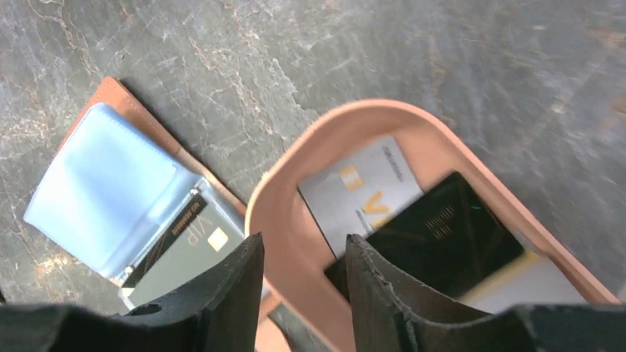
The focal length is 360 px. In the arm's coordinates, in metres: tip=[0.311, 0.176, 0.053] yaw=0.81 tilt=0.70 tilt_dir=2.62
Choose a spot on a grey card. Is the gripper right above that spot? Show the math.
Grey card: pixel (186, 250)
Where the gripper would land: (320, 215)
Gap right in the image ≈ -0.075 m
Gap up in the image ≈ -0.020 m
Image right, in the arm's axes = (cos(yaw), sin(yaw)) = (cos(0.81), sin(0.81)) = (0.689, 0.724)
Image up, in the arm's axes = (-sin(yaw), cos(yaw)) = (-0.724, 0.689)
Move = gap right * image right + gap up * image up = -0.075 * (0.689, 0.724) + (-0.020) * (-0.724, 0.689) = (-0.037, -0.068) m
Goal = tip + move = (0.311, 0.176) + (-0.037, -0.068) = (0.274, 0.108) m
Length of the move = sqrt((-0.037)^2 + (-0.068)^2) = 0.077 m
Lined up (within 0.02 m)? 0.077 >= 0.02, so no
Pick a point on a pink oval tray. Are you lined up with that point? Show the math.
Pink oval tray: pixel (290, 216)
Where the gripper would land: (320, 215)
Gap right in the image ≈ -0.016 m
Gap up in the image ≈ 0.000 m
Image right, in the arm's axes = (cos(yaw), sin(yaw)) = (cos(0.81), sin(0.81)) = (0.689, 0.724)
Image up, in the arm's axes = (-sin(yaw), cos(yaw)) = (-0.724, 0.689)
Move = gap right * image right + gap up * image up = -0.016 * (0.689, 0.724) + 0.000 * (-0.724, 0.689) = (-0.011, -0.012) m
Goal = tip + move = (0.311, 0.176) + (-0.011, -0.012) = (0.300, 0.164) m
Length of the move = sqrt((-0.011)^2 + (-0.012)^2) = 0.016 m
Lined up (within 0.02 m)? 0.016 < 0.02, so yes
